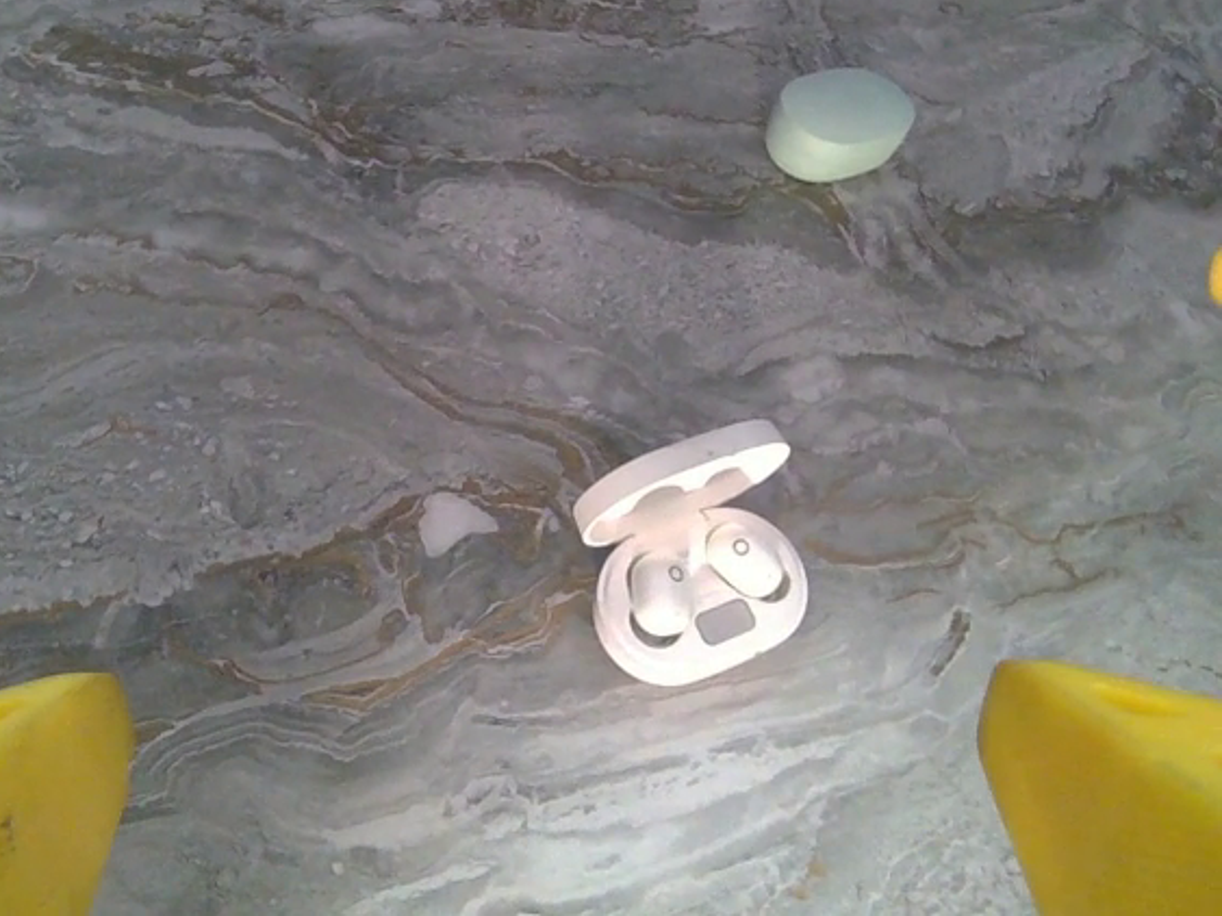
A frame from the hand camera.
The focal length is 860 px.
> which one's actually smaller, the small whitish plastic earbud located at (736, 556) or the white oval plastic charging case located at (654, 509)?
small whitish plastic earbud
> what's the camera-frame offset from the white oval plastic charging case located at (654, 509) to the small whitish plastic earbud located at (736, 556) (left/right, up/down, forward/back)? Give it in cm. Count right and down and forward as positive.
(2.2, 1.3, 0.5)
